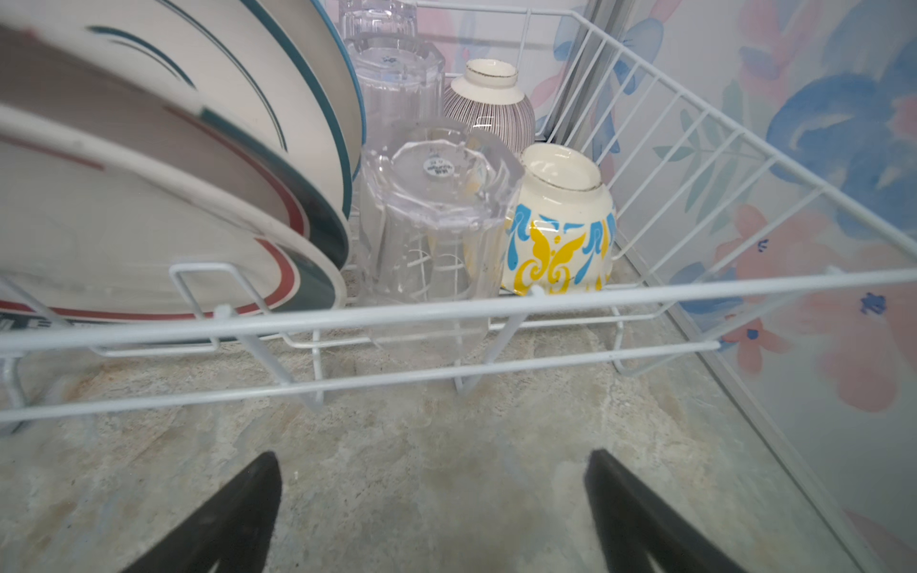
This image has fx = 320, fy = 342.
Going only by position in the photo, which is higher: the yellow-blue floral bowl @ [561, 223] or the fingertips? The yellow-blue floral bowl @ [561, 223].
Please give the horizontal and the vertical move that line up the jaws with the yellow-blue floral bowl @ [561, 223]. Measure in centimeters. Right by 7.8 centimetres, up by 3.4 centimetres.
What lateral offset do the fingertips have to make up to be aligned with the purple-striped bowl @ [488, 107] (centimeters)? Right by 5.3 centimetres.
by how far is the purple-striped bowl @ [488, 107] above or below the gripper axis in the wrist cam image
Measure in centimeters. Up by 9.3 centimetres.
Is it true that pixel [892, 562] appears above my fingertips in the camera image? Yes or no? No.
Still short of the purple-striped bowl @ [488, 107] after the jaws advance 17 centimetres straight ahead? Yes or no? Yes.
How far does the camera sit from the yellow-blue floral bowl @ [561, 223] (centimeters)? 19.0 centimetres.
